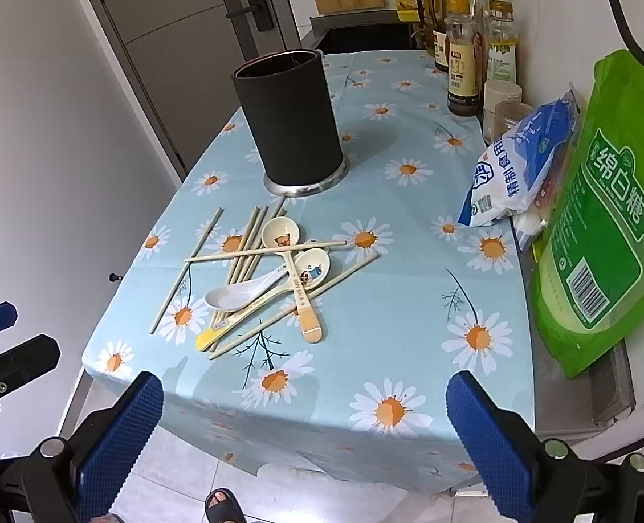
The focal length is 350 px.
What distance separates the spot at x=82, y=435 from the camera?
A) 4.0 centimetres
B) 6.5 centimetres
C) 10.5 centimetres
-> B
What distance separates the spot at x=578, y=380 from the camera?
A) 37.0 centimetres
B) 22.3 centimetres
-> B
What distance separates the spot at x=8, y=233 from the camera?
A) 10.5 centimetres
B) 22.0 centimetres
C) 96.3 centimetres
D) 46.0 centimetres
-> C
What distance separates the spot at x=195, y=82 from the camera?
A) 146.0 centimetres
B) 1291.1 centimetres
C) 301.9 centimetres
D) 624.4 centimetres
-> A
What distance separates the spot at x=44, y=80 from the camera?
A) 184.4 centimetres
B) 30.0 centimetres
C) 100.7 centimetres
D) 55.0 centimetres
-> C
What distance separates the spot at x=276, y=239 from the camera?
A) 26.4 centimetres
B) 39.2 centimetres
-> B
